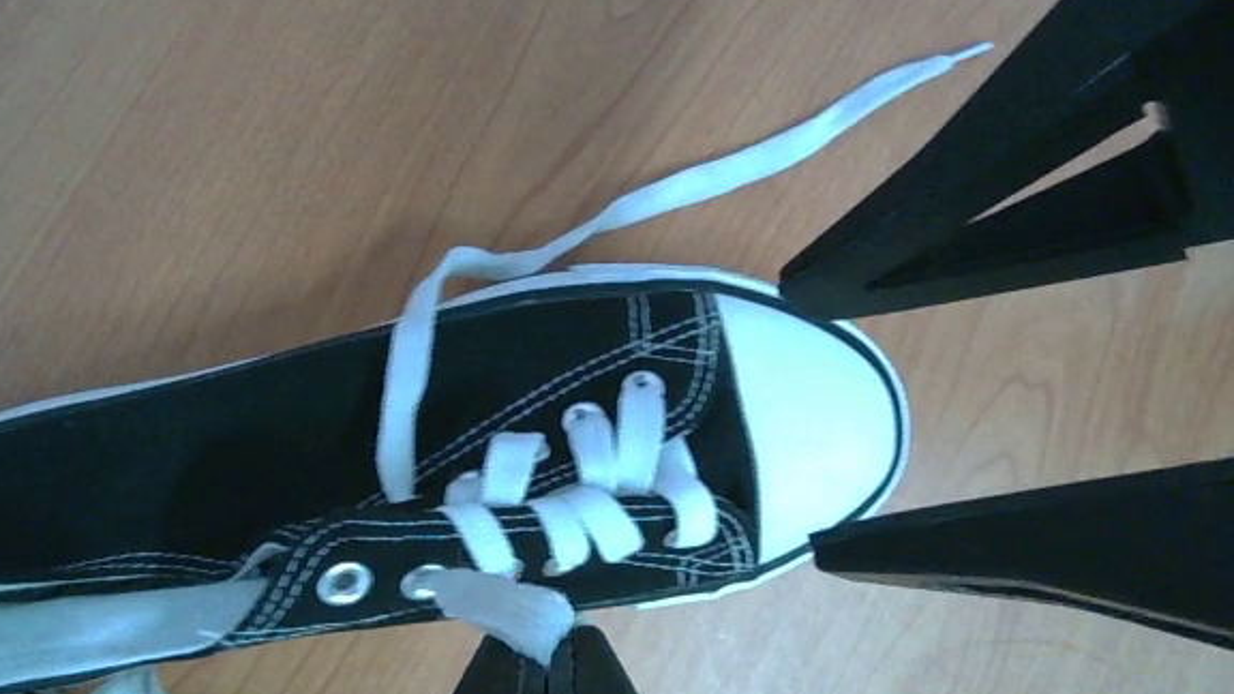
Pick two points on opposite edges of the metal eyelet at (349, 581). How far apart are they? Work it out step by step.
True span ≈ 1.1 cm
Edge pixels: (318, 597), (370, 571)
Apparent span = √((370 − 318)² + (597 − 571)²) = 58 px
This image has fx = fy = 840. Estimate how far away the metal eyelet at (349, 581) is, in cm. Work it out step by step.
Distance = focal length × true span ÷ apparent span = 840 × 1.1 ÷ 58 = 15.9 cm
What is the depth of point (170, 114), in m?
0.224
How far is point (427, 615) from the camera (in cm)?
17.4
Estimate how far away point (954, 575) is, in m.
0.110
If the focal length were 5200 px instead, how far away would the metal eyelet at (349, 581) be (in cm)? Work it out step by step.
Distance = focal length × true span ÷ apparent span = 5200 × 1.1 ÷ 58 = 98.6 cm
